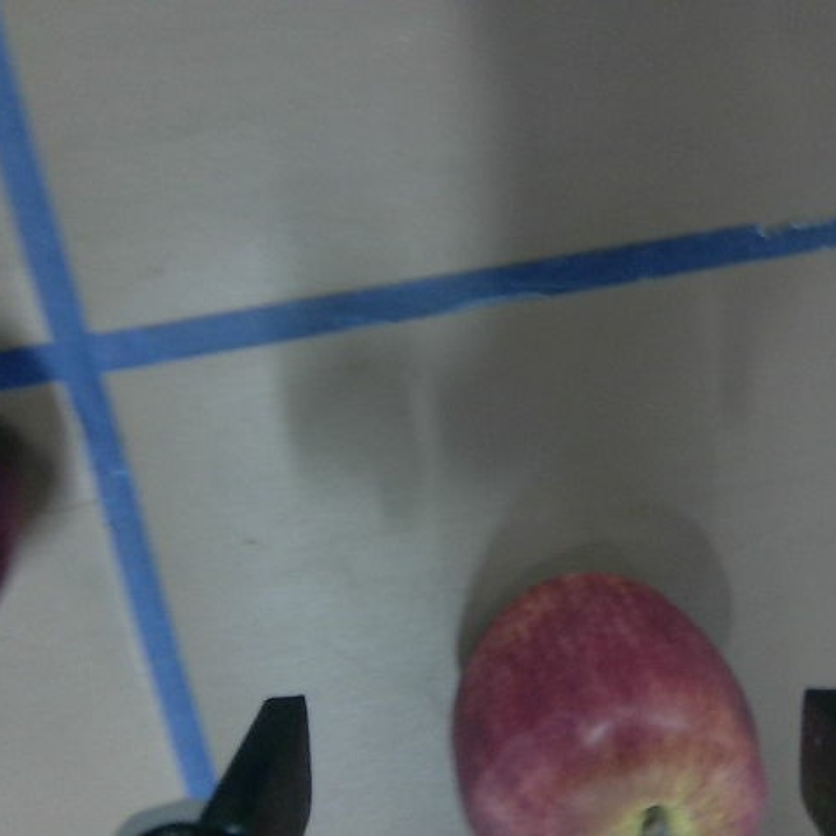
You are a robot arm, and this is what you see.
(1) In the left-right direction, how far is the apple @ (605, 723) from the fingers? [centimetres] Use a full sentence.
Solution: The lateral offset of the apple @ (605, 723) from the gripper fingertips is 1.2 centimetres right.
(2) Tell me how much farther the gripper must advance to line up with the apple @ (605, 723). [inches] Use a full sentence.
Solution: In the pointing direction, the distance still to close between the jaws and the apple @ (605, 723) is 0.4 inches.
